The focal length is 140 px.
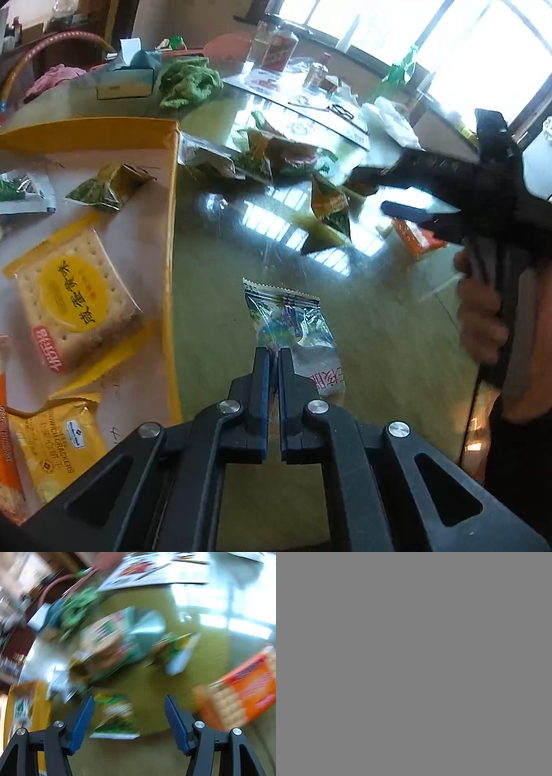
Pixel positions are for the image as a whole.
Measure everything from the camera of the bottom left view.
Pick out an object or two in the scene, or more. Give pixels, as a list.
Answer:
- orange cracker pack (247, 687)
- green-yellow packet (117, 718)

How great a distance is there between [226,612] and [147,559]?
0.335 metres

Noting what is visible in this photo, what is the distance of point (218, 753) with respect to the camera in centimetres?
12.3

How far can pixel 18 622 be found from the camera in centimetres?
85.8

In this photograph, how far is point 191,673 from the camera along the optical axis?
0.551 ft

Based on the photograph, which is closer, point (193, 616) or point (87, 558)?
point (193, 616)

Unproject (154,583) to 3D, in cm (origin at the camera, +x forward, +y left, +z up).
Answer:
(27.4, -4.2, 18.2)

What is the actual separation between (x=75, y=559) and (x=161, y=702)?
71.96 inches

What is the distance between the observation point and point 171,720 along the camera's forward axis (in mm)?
94

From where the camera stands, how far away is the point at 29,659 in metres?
0.411

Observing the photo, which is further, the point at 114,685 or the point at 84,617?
the point at 84,617

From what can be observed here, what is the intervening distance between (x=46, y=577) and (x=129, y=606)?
1367 mm

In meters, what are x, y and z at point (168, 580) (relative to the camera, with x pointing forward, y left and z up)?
(0.260, -0.071, 0.184)

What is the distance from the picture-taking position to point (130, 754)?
166mm

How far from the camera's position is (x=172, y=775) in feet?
0.432

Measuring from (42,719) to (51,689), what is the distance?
0.201 ft

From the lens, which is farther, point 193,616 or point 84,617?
point 84,617

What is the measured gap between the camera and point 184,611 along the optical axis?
21.2cm
